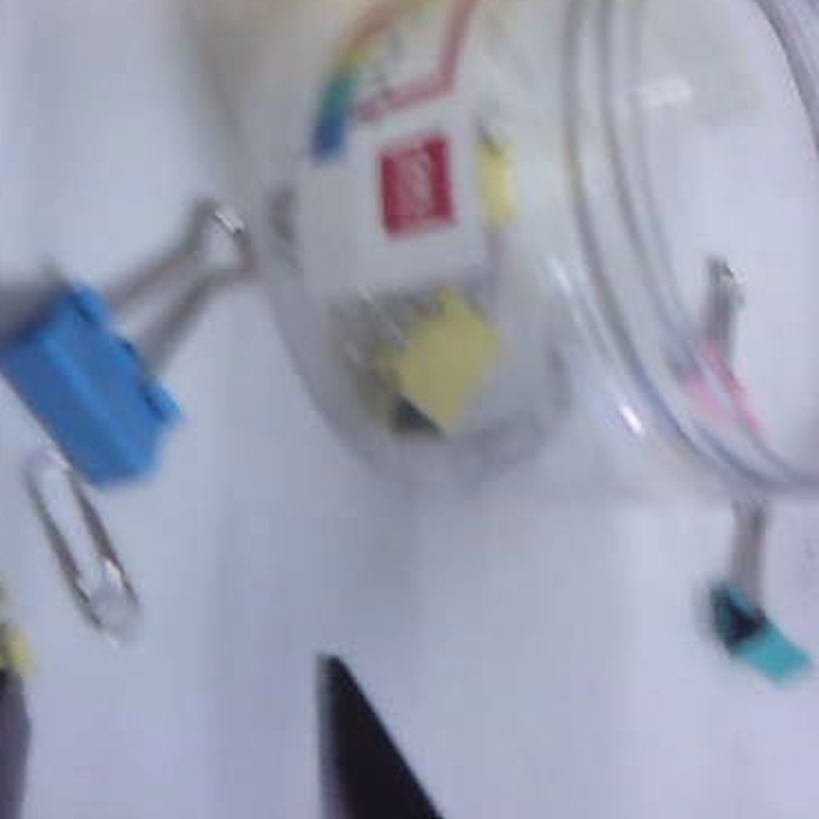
Measured from the fingertips, the small blue binder clip at (89, 385) is 1.9 inches away.
